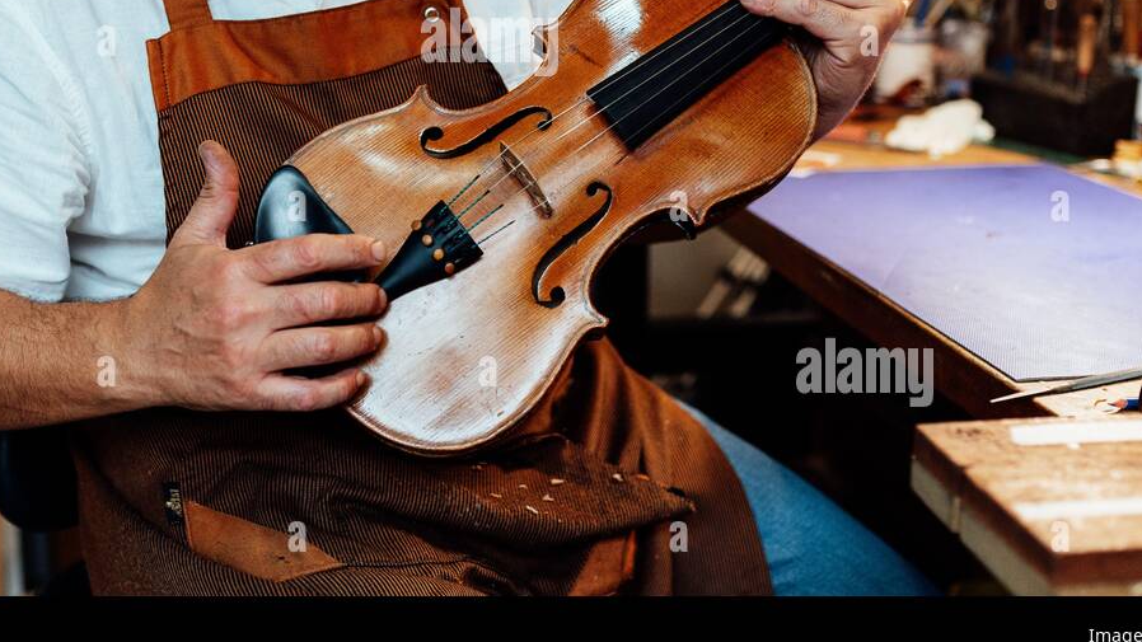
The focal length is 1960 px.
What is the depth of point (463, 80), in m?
1.369
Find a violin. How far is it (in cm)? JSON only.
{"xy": [579, 163], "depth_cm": 122.9}
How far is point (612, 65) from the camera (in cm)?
127.6
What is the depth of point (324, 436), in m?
1.221
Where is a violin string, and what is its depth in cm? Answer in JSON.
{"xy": [722, 28], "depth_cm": 127.1}
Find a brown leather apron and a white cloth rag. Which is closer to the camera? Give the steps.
Brown leather apron: at (324, 463), depth ≈ 120.9 cm
White cloth rag: at (941, 130), depth ≈ 189.3 cm
Compare the depths: 120.9 < 189.3
Closer to the camera: brown leather apron
